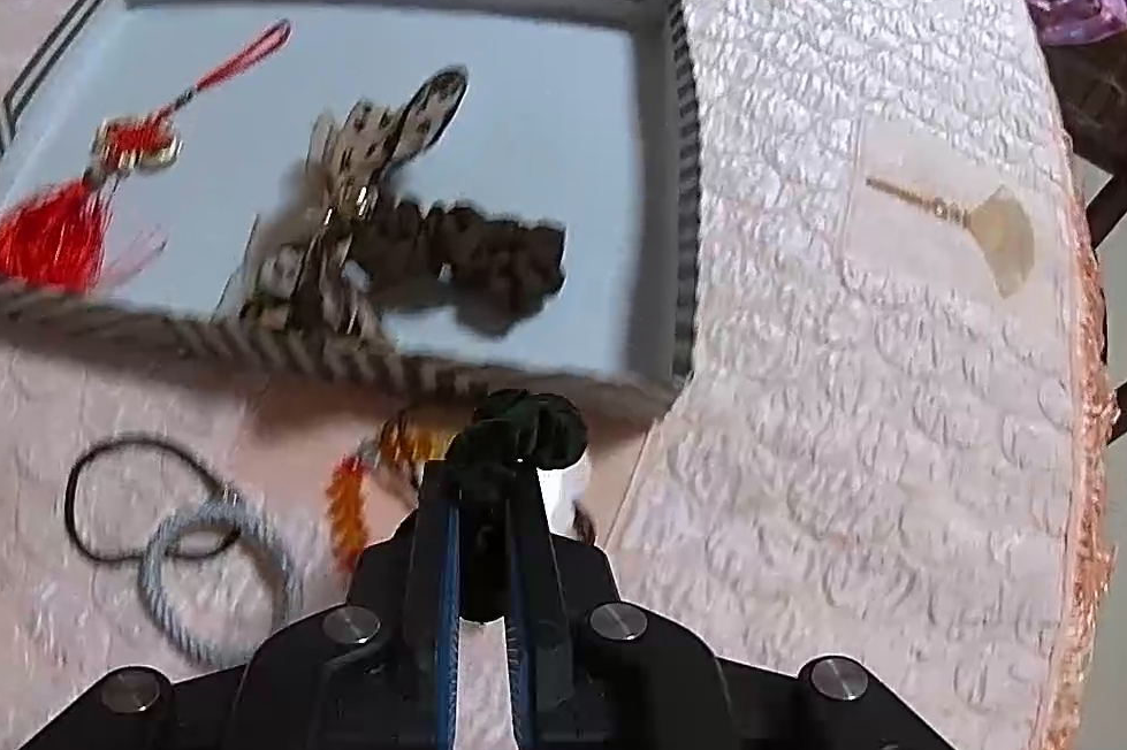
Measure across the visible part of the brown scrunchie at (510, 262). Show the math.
True span ≈ 7.7 cm
Edges: (354, 238), (563, 274)
Span in pixels = √((563 − 354)² + (274 − 238)²) = 212 px
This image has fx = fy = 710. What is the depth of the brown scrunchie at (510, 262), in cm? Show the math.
Depth = focal length × true span / span in pixels = 710 × 7.7 / 212 = 25.8 cm
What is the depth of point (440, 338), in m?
0.27
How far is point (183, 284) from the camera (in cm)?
28.0
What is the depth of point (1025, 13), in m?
0.40
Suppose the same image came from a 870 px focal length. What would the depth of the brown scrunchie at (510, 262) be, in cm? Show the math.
Depth = focal length × true span / span in pixels = 870 × 7.7 / 212 = 31.6 cm
